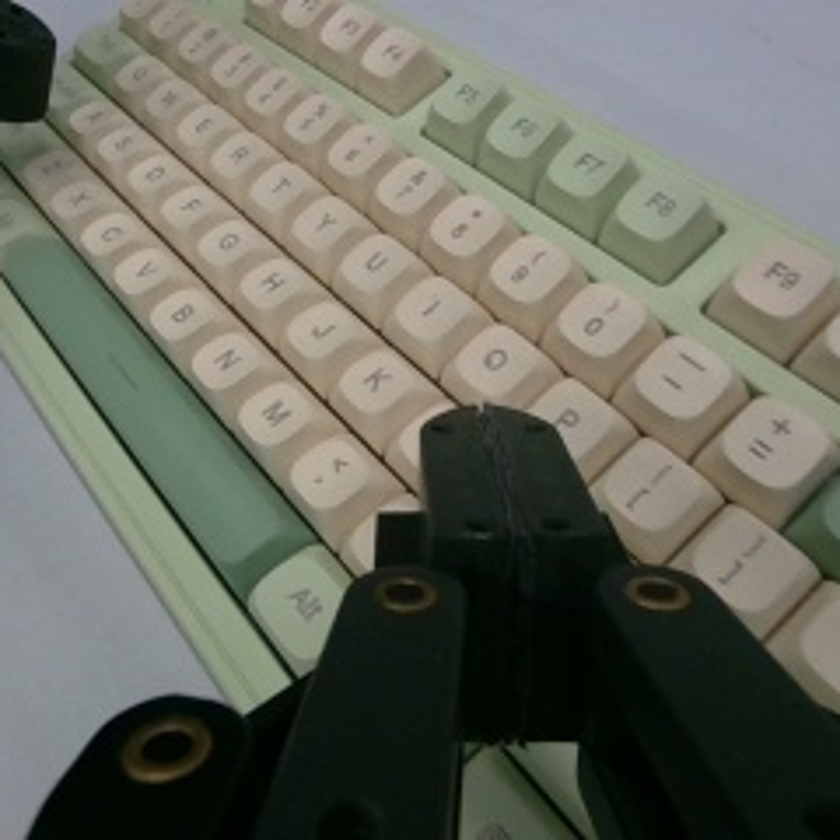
Question: what depth is the green space bar seen at (243, 523) at
[centimeters]
Answer: 14.2

Question: 4 cm of clearance, enough for the green space bar seen at (243, 523)? (yes/no)
Answer: yes

Question: How far does the keyboard lie from the point of view of this shot in centimeters?
Answer: 17.4

